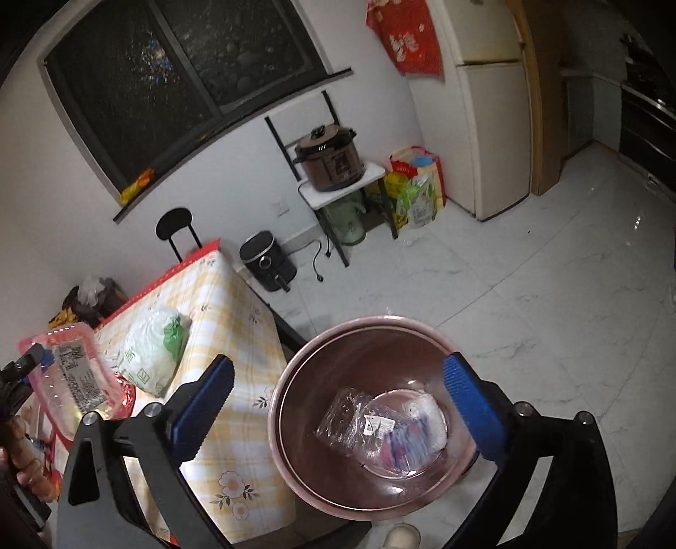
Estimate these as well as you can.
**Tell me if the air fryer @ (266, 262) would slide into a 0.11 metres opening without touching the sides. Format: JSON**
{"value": false}

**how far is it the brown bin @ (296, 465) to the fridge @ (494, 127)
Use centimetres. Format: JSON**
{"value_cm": 137.5}

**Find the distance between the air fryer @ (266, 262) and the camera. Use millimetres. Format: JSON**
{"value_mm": 1386}

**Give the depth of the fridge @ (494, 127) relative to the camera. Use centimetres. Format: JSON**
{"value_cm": 88.1}

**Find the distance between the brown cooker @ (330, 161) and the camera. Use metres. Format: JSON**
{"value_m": 1.022}

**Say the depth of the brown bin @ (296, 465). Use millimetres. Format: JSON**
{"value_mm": 266}

